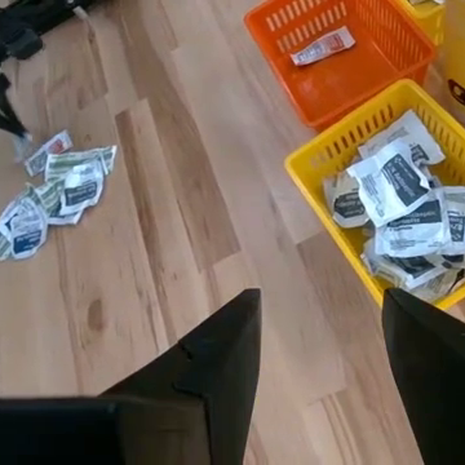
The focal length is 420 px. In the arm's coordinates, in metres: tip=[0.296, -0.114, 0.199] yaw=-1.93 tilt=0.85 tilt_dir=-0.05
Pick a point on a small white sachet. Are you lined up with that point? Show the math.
Small white sachet: pixel (393, 182)
Going straight down, the gripper lands at: (401, 382)
Offset right in the picture ≈ 0.014 m
Offset up in the picture ≈ 0.129 m
Picture right, in the arm's axes = (cos(yaw), sin(yaw)) = (cos(-1.93), sin(-1.93)) = (-0.352, -0.936)
Picture up, in the arm's axes = (-sin(yaw), cos(yaw)) = (0.936, -0.352)
Move = offset right × picture right + offset up × picture up = 0.014 × (-0.352, -0.936) + 0.129 × (0.936, -0.352) = (0.116, -0.059) m
Goal = tip + move = (0.296, -0.114) + (0.116, -0.059) = (0.412, -0.173) m
Length of the move = √(0.116² + (-0.059)²) = 0.130 m
Lined up (within 0.02 m)? 0.130 ≥ 0.02, so no
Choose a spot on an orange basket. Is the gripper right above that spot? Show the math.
Orange basket: pixel (333, 84)
Going straight down, the gripper lands at: (401, 382)
Offset right in the picture ≈ -0.031 m
Offset up in the picture ≈ 0.266 m
Picture right, in the arm's axes = (cos(yaw), sin(yaw)) = (cos(-1.93), sin(-1.93)) = (-0.352, -0.936)
Picture up, in the arm's axes = (-sin(yaw), cos(yaw)) = (0.936, -0.352)
Move = offset right × picture right + offset up × picture up = -0.031 × (-0.352, -0.936) + 0.266 × (0.936, -0.352) = (0.260, -0.065) m
Goal = tip + move = (0.296, -0.114) + (0.260, -0.065) = (0.556, -0.179) m
Length of the move = √(0.260² + (-0.065)²) = 0.268 m
Lined up (within 0.02 m)? 0.268 ≥ 0.02, so no
